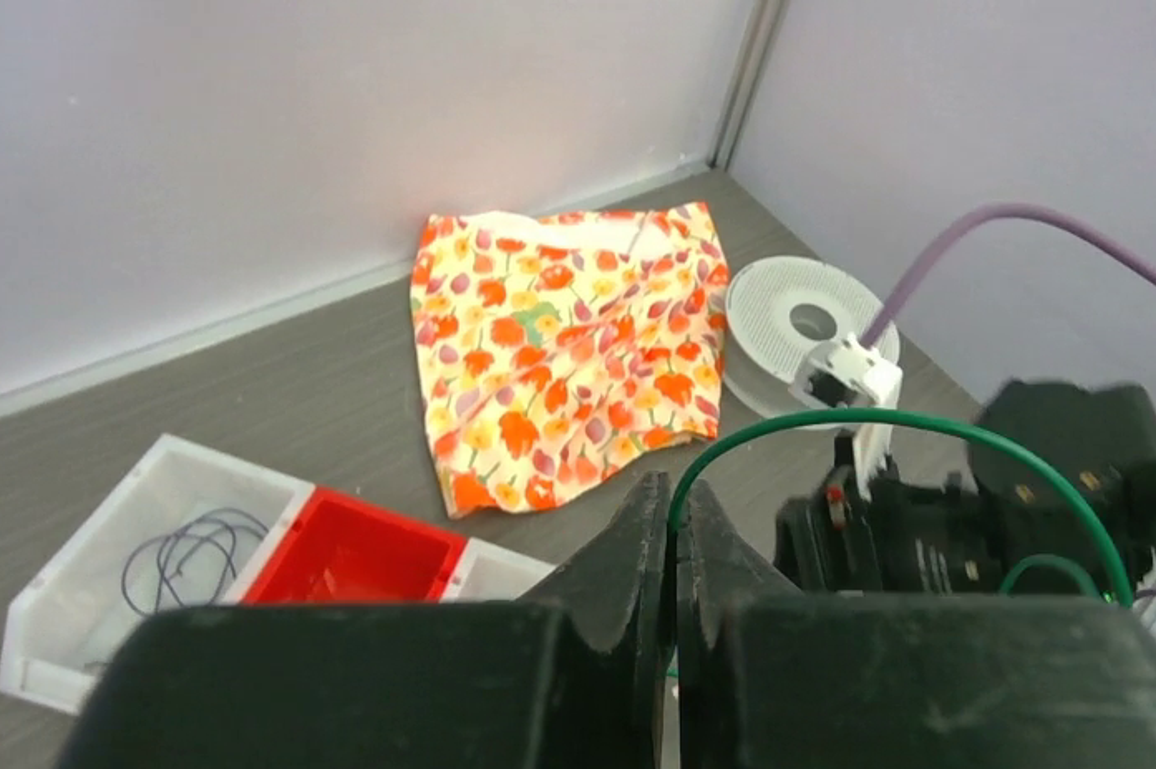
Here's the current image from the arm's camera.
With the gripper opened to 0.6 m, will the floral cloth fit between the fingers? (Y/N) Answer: Y
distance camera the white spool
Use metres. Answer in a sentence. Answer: Along the camera's viewing axis, the white spool is 0.797 m out.
